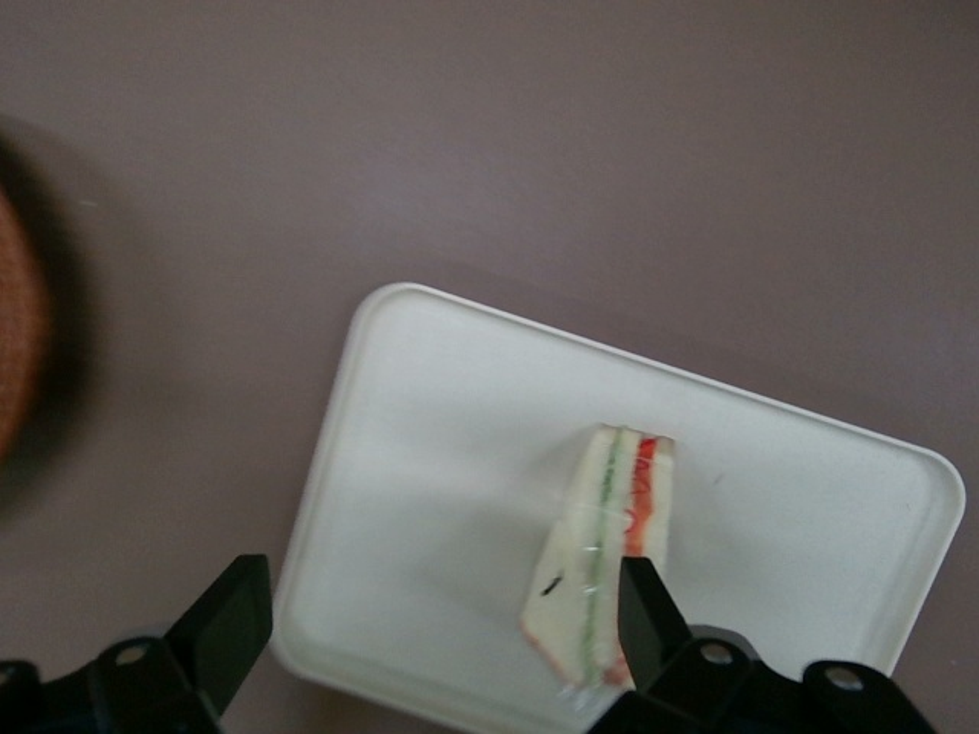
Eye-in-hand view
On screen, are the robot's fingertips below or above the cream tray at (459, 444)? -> In the picture, the robot's fingertips are below the cream tray at (459, 444).
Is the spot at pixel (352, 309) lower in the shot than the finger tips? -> No.
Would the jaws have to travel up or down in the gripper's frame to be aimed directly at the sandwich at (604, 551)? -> In the gripper's frame, the vertical direction toward the sandwich at (604, 551) is down.
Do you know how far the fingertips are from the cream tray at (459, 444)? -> The cream tray at (459, 444) lies roughly 20.6 cm from the fingertips.
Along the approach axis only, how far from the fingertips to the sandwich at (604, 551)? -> Moving straight along its axis, the tool tip reaches the level of the sandwich at (604, 551) after 13.6 cm.
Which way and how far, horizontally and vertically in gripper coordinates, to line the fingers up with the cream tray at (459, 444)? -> In gripper coordinates, pointing the fingers straight at the cream tray at (459, 444) calls for a shift of 0.8 cm left and 2.5 cm down.
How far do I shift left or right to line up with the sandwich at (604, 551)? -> The arm's lateral step to align the jaws with the sandwich at (604, 551) is 7.1 cm right.
